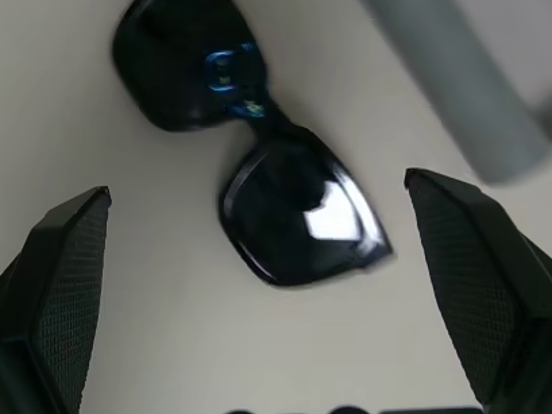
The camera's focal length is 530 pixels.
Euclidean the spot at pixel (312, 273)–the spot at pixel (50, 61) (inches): 5.5
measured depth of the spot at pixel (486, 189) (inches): 10.0
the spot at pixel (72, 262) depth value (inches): 3.9
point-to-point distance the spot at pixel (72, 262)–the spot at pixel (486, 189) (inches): 8.1
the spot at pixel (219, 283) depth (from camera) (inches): 8.7
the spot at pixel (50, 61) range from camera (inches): 8.0
